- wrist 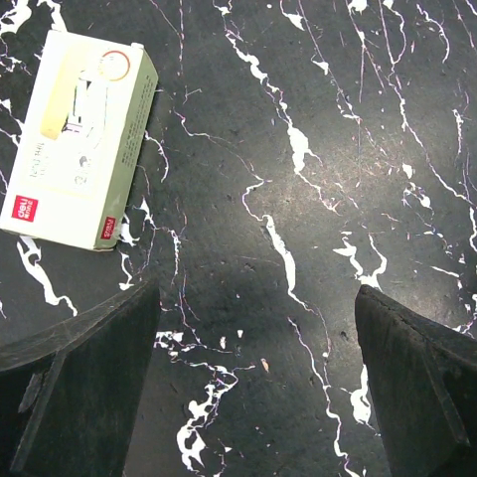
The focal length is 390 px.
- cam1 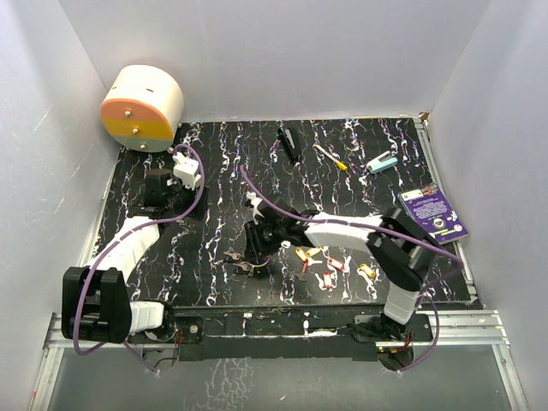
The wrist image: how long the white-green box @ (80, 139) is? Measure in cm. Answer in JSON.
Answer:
{"value_cm": 11.1}
